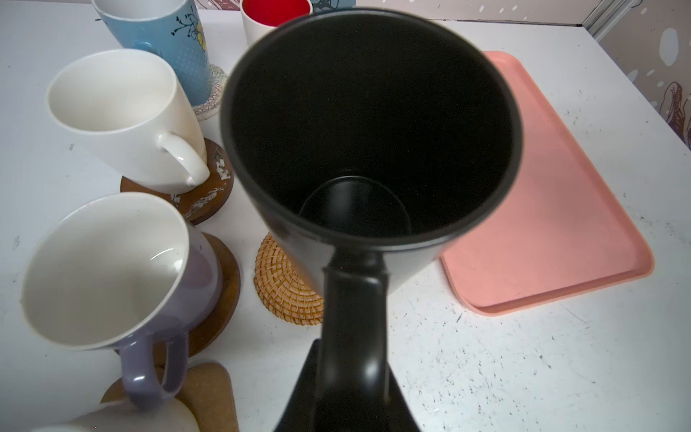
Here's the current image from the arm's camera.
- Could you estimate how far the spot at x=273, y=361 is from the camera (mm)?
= 214
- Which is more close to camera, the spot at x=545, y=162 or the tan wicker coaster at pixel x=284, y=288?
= tan wicker coaster at pixel x=284, y=288
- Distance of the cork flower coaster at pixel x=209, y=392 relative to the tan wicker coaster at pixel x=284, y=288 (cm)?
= 9.3
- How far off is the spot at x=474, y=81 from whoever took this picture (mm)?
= 77
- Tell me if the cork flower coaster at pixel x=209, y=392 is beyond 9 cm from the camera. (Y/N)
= Y
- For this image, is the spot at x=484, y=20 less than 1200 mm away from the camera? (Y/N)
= Y
